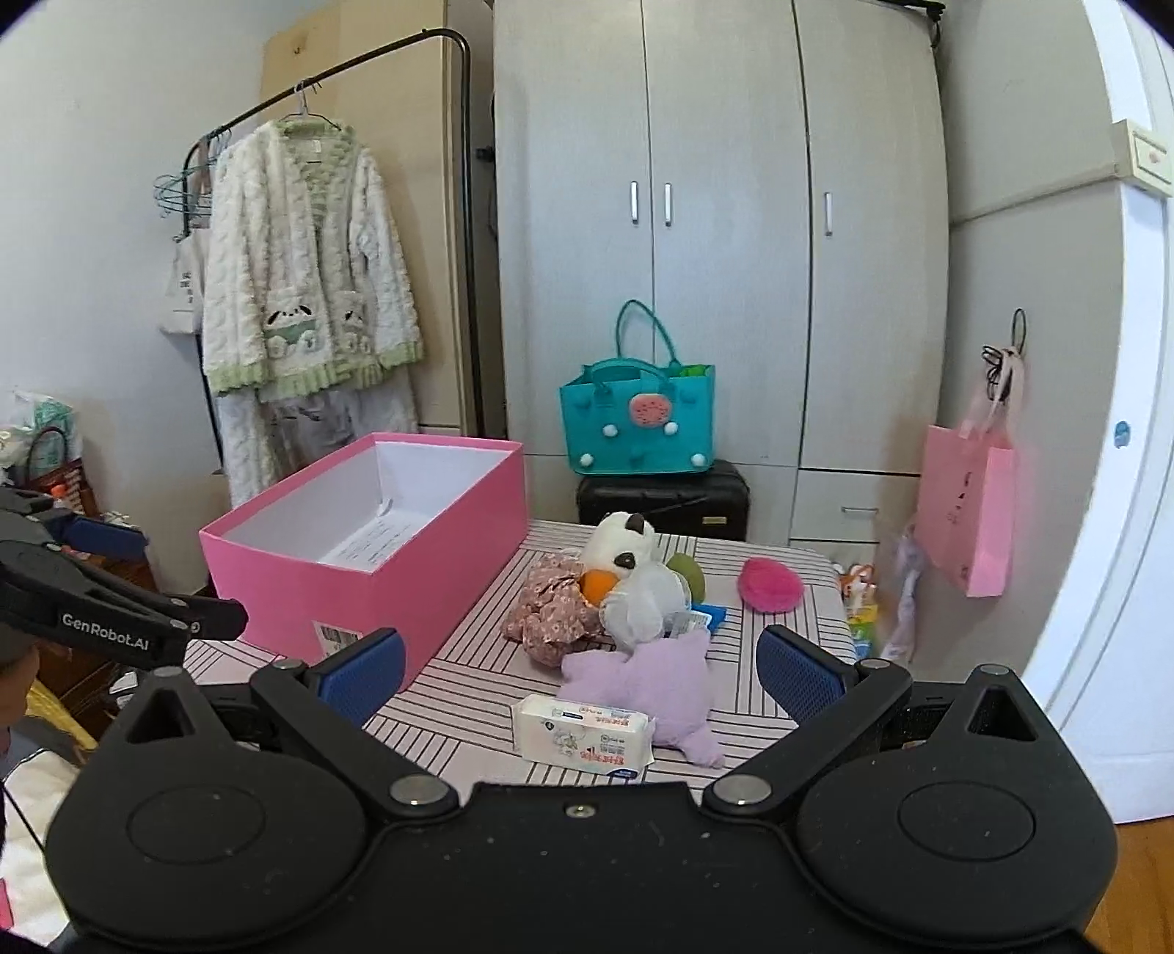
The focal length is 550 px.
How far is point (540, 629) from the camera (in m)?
0.37
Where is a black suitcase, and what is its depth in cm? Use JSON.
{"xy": [698, 505], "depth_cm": 106.9}
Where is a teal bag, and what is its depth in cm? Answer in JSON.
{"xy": [633, 415], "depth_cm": 104.3}
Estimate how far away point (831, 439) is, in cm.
117.6
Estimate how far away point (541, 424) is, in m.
1.30
